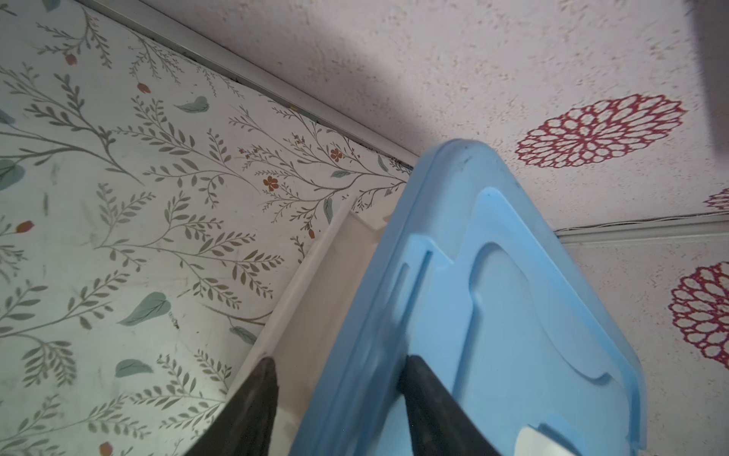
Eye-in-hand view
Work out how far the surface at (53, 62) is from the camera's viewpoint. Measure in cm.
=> 18.7 cm
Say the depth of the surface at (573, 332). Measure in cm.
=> 17.9 cm
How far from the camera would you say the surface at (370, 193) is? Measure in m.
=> 0.339 m
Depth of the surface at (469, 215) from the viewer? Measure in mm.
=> 113 mm
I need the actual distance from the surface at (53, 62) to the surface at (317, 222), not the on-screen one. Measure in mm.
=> 237 mm
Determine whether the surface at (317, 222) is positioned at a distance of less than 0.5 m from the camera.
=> yes
